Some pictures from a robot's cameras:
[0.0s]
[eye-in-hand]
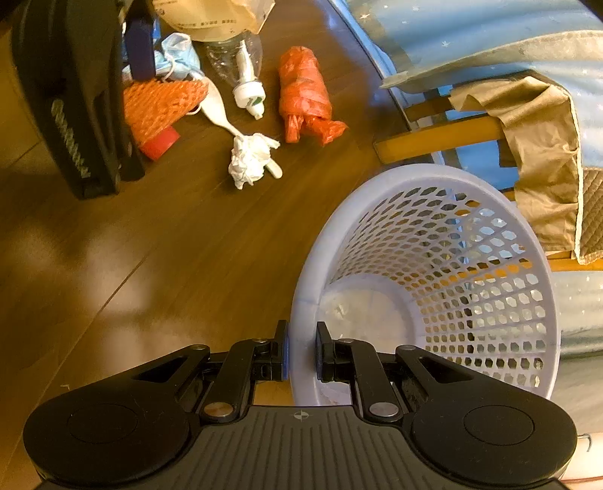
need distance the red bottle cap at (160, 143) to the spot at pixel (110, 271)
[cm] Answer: approx. 11 cm
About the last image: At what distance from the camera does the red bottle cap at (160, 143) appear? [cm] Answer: approx. 20 cm
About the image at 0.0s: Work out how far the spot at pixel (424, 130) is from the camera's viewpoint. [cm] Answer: approx. 45 cm
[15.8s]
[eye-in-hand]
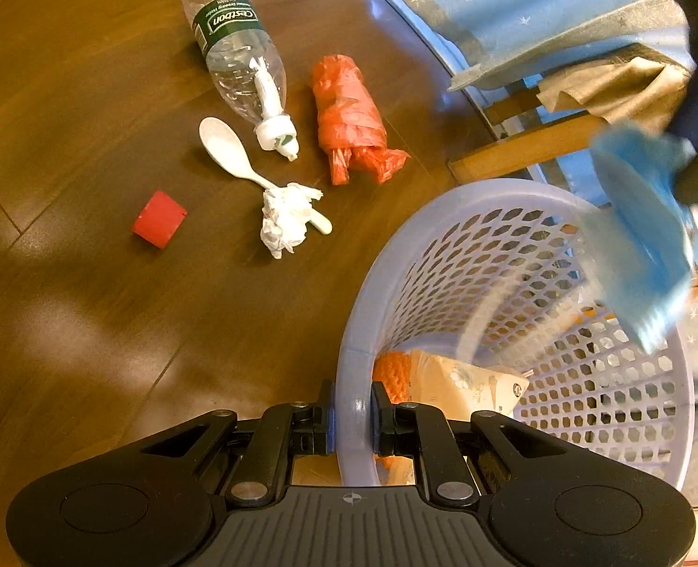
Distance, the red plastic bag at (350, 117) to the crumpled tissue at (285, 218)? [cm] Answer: approx. 13 cm
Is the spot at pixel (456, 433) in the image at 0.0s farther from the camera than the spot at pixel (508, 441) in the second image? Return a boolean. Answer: false
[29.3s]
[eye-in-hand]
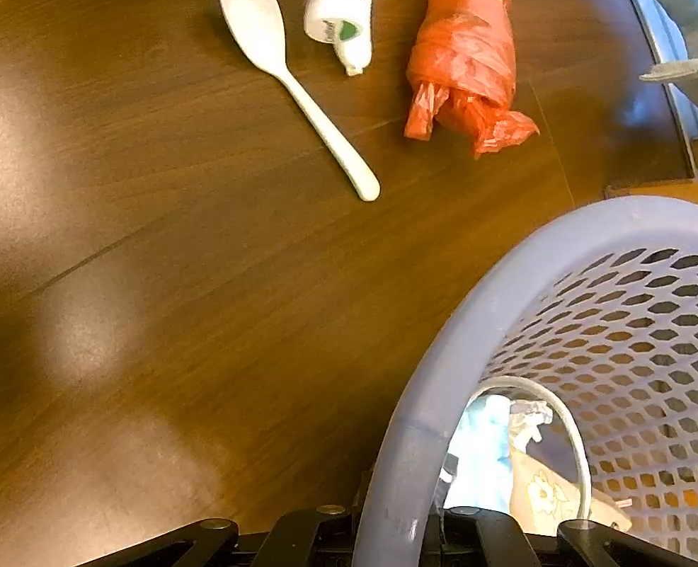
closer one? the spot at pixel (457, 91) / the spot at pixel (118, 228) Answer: the spot at pixel (118, 228)
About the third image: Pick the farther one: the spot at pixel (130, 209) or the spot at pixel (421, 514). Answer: the spot at pixel (130, 209)
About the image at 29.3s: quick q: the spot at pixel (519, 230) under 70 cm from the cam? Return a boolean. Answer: true
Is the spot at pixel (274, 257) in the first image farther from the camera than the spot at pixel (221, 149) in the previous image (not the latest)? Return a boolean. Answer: true
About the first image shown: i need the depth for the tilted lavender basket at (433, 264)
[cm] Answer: approx. 24 cm
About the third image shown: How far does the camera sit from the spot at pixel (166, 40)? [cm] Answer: approx. 24 cm
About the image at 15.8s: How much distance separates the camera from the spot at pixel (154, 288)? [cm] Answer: approx. 21 cm
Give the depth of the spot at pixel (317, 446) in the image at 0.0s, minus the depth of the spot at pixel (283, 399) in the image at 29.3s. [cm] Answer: -22 cm
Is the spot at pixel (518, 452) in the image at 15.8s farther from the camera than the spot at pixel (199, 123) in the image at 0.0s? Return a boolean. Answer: false
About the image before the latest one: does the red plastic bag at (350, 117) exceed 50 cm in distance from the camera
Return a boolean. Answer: false
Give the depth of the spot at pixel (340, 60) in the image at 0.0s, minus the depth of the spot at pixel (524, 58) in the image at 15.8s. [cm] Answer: 11 cm
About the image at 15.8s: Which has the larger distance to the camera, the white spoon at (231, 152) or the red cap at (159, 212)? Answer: the white spoon
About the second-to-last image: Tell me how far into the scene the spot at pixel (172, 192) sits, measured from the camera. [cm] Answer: approx. 23 cm
